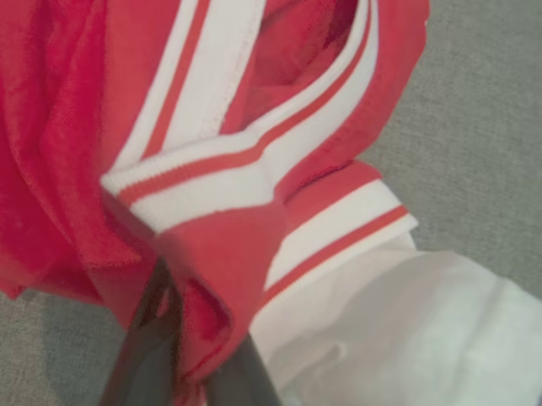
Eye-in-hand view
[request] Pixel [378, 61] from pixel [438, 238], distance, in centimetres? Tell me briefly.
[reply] Straight-line distance, pixel [378, 61] to pixel [438, 238]: 8.4 cm.
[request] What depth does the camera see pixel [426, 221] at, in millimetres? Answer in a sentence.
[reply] Relative to the camera, pixel [426, 221] sits at a depth of 191 mm.
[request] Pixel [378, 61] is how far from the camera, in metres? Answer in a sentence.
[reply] The distance between the lens and pixel [378, 61] is 0.146 m.
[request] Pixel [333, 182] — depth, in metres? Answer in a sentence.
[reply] The distance from the camera to pixel [333, 182] is 0.141 m.
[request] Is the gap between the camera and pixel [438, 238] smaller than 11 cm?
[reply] Nope
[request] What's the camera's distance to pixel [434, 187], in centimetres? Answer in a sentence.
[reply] From the lens, pixel [434, 187] is about 19.6 cm away.
